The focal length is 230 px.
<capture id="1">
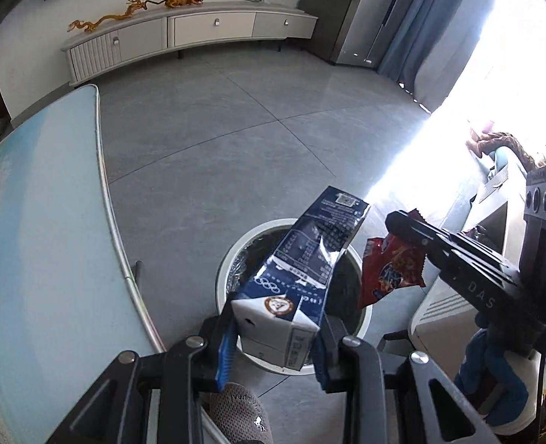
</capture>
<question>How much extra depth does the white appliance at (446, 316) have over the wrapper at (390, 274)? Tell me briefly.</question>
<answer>The white appliance at (446, 316) is 0.188 meters farther back.</answer>
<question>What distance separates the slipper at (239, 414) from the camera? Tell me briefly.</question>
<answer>The slipper at (239, 414) sits about 0.360 meters away.</answer>
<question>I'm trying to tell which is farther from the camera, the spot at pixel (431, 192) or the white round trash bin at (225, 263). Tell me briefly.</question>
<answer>The spot at pixel (431, 192), I'd say.</answer>
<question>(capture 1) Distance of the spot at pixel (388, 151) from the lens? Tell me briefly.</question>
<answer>1.028 meters, roughly.</answer>
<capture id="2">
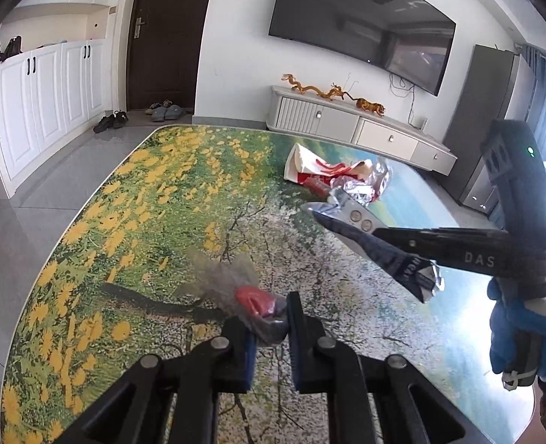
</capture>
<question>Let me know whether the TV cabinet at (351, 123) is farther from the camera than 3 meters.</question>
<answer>no</answer>
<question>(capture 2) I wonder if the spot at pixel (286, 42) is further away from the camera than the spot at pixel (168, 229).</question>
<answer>yes</answer>
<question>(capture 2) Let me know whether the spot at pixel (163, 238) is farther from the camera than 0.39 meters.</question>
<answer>no</answer>
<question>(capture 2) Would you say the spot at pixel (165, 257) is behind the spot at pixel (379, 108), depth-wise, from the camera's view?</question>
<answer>no</answer>
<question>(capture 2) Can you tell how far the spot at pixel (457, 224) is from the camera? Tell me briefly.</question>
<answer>Close to 0.330 meters.</answer>
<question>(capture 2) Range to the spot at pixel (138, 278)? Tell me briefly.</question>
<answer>Maybe 0.158 meters.</answer>
